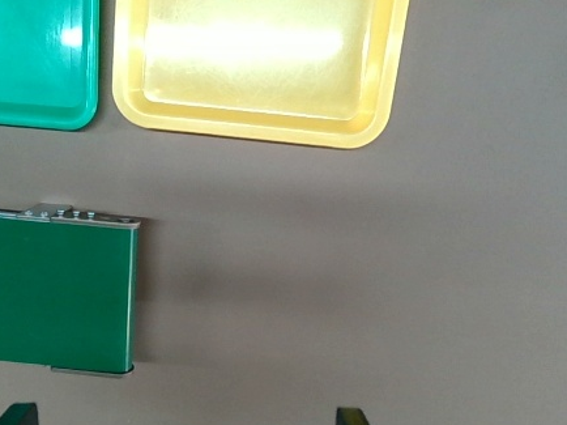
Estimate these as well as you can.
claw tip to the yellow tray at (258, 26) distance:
42.0 cm.
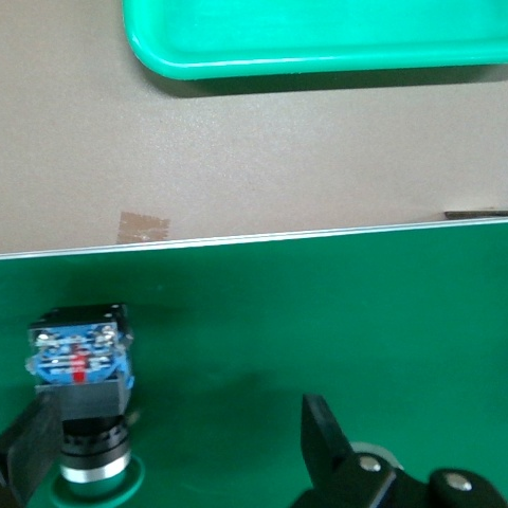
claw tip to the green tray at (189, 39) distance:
19.8 cm.
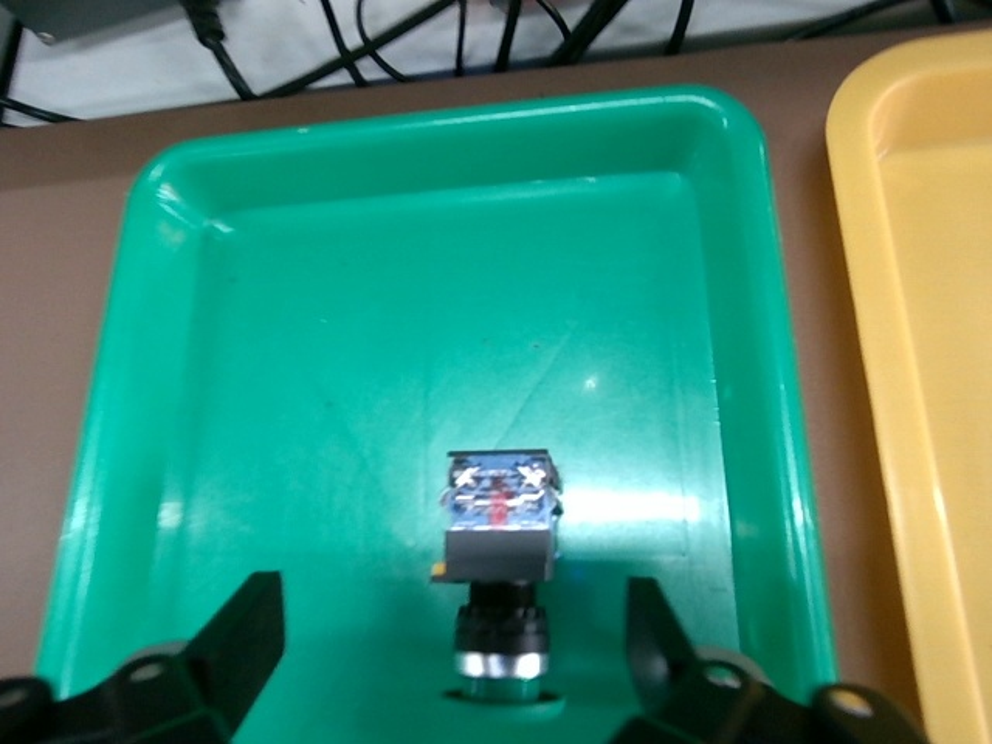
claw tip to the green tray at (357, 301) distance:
13.0 cm.
